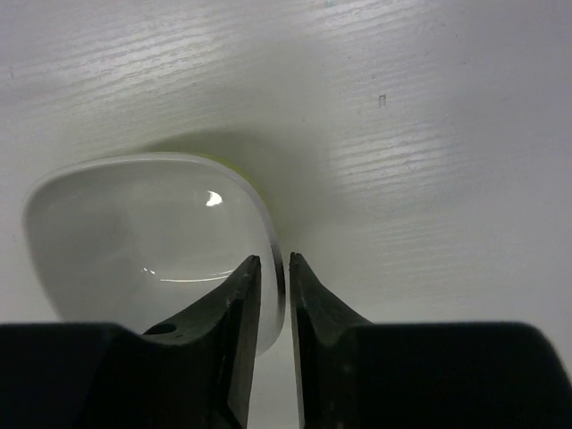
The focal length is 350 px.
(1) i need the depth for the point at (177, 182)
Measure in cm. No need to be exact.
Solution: about 17 cm
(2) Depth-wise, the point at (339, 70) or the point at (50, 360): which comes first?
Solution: the point at (50, 360)
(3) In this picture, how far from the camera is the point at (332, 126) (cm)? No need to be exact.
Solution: about 16 cm
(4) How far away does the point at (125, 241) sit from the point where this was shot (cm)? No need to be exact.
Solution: about 18 cm
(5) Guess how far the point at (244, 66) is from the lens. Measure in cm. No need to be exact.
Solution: about 15 cm
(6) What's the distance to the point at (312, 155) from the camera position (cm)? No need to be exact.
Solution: about 17 cm
